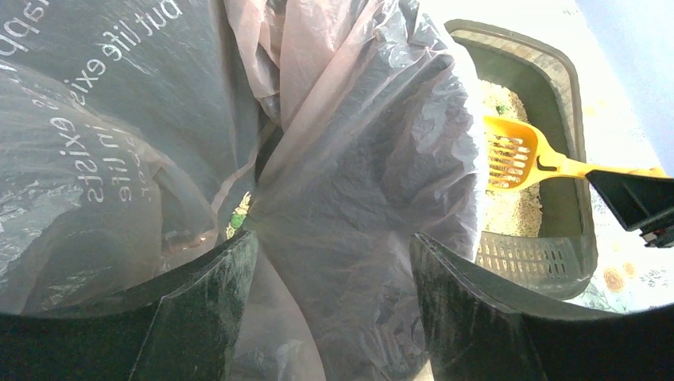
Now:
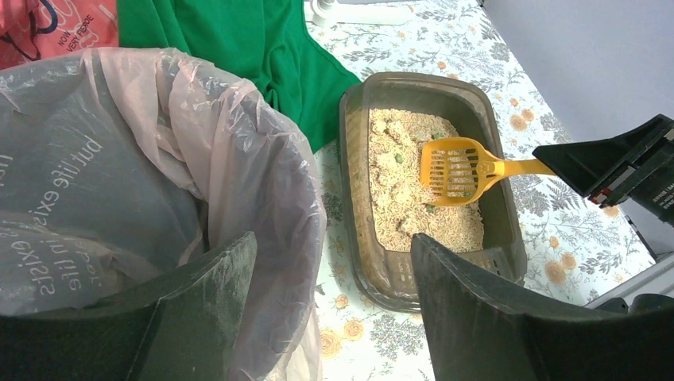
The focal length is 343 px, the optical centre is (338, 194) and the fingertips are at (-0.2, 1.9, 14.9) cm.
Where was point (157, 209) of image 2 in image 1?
[219, 118]
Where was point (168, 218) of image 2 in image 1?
[226, 132]
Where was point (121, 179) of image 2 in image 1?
[191, 67]
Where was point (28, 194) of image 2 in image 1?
[67, 56]
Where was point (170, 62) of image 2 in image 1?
out of view
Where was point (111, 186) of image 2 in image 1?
[176, 74]
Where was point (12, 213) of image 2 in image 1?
[44, 76]
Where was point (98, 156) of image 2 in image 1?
[171, 26]
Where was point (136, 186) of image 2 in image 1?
[207, 80]
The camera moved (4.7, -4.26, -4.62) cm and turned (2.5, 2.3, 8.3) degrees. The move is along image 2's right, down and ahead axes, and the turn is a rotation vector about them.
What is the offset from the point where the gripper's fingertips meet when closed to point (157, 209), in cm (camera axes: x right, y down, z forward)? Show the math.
Match in image 1: (219, 118)
Lens distortion: small
Corrected for the turn = (219, 118) rotated by (-2.5, -2.3, -8.3) degrees = (196, 152)
Parallax in y = 152 - 209 = -57 px
Pixels from centre = 152 - 194 = -42 px
Depth = (focal length * move down - pixels from centre * move ahead) / parallax = (343 * (-4.26) - (-42) * (-4.62)) / (-57) = (-1461.18 - 194.04) / (-57) = -1655.22 / (-57) = 29.0 cm
Right of the camera ~ -15.5 cm
Down from the camera ~ 1.3 cm
Offset = (right, down, depth) - fingertips = (-15.5, 1.3, 29.0) - (-0.2, 1.9, 14.9) = (-15.3, -0.6, 14.1) cm
Is that point where the fingertips would close? no
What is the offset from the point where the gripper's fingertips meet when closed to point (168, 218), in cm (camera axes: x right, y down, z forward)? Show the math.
Match in image 1: (226, 132)
Lens distortion: small
Corrected for the turn = (226, 132) rotated by (-2.5, -2.3, -8.3) degrees = (204, 164)
Parallax in y = 164 - 218 = -54 px
Pixels from centre = 164 - 194 = -30 px
Depth = (focal length * move down - pixels from centre * move ahead) / parallax = (343 * (-4.26) - (-30) * (-4.62)) / (-54) = (-1461.18 - 138.6) / (-54) = -1599.78 / (-54) = 29.6 cm
Right of the camera = (x - centre x) * depth / focal length = (168 - 338) * 29.6 / 343 = -14.7 cm
Down from the camera = (y - centre y) * depth / focal length = (218 - 194) * 29.6 / 343 = 2.1 cm
Offset = (right, down, depth) - fingertips = (-14.7, 2.1, 29.6) - (-0.2, 1.9, 14.9) = (-14.5, 0.2, 14.7) cm
Is that point where the fingertips would close? no
